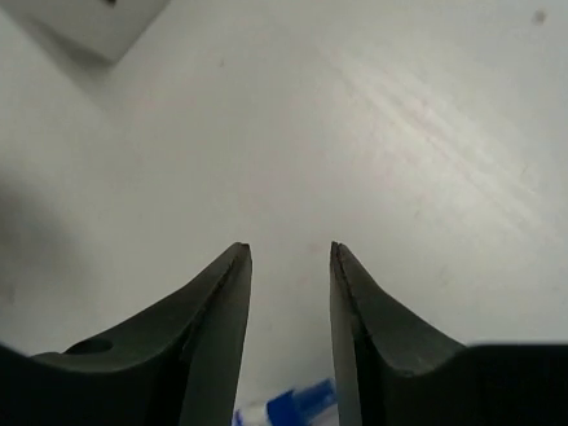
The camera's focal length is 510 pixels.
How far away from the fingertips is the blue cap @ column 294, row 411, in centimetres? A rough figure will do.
15
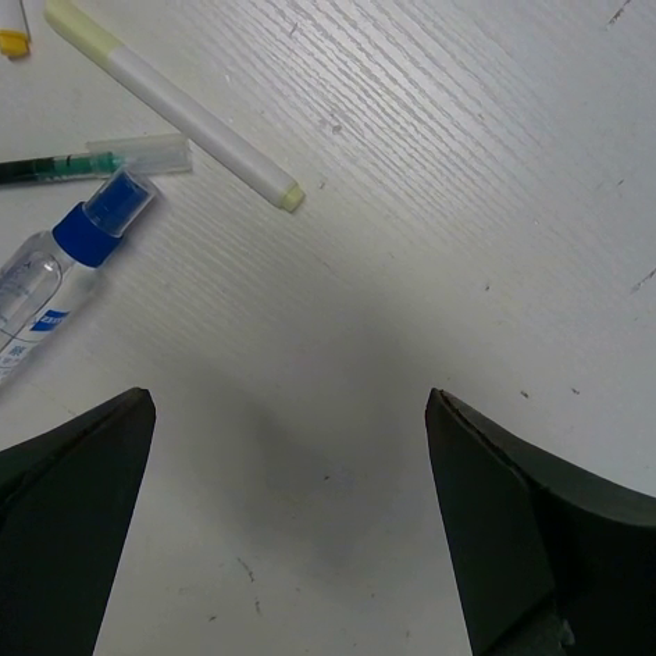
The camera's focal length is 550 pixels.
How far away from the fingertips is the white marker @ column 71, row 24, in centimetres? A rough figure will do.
18
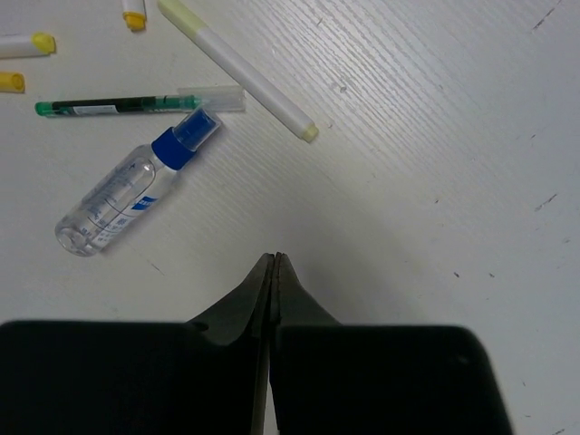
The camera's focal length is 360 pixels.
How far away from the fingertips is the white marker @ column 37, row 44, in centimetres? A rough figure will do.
21
